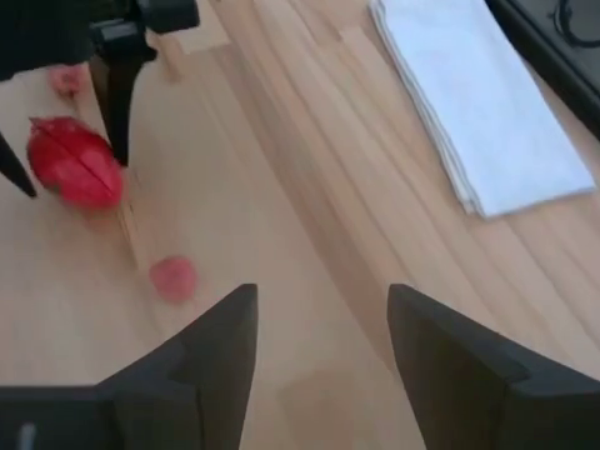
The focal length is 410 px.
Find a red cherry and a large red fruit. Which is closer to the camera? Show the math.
Red cherry: pixel (173, 273), depth: about 25.5 cm
Large red fruit: pixel (75, 168), depth: about 23.1 cm
Comparison: 23.1 < 25.5
Answer: large red fruit
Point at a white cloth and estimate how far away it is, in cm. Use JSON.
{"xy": [514, 166], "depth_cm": 31.3}
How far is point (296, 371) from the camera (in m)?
0.241
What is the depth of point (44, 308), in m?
0.240
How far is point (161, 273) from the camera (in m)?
0.254
